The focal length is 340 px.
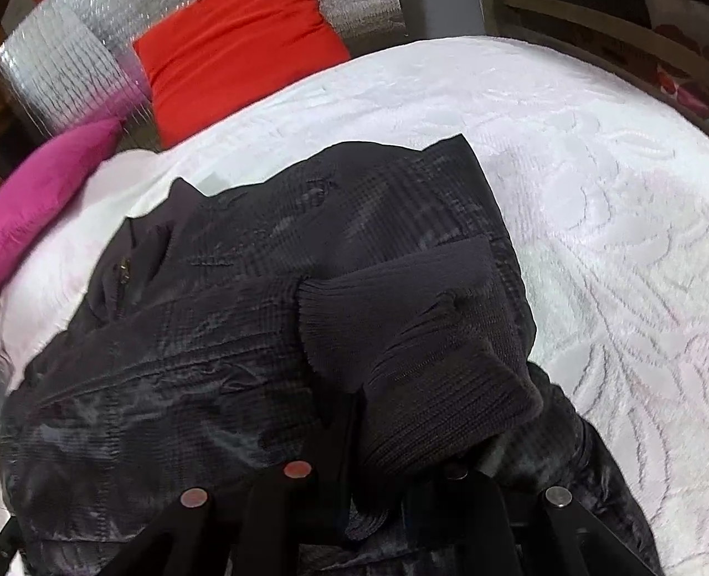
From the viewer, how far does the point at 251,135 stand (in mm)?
380

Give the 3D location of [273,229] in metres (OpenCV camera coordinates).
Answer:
(-0.049, -0.036, 0.204)

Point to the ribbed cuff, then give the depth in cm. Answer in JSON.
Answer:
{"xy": [424, 345], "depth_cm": 10.0}

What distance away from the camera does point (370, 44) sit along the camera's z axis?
0.67 m

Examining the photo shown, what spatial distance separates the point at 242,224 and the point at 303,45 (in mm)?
496

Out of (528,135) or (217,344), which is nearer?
(217,344)

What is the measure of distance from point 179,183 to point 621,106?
1.485 feet

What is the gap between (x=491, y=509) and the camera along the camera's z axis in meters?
0.06

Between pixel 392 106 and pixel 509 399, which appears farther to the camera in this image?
pixel 392 106

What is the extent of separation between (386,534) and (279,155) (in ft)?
1.04

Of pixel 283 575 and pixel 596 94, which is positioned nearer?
pixel 283 575

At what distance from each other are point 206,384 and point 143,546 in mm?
97

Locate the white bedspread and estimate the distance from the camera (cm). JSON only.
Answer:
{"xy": [645, 201], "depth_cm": 15.5}

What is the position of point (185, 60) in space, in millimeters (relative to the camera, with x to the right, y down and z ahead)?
(-346, -466, 517)

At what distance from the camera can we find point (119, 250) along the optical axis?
29.8cm

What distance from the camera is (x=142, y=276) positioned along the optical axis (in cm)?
24.3

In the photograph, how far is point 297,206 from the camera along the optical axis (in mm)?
204

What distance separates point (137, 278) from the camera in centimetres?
24.3

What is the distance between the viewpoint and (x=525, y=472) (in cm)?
8.0
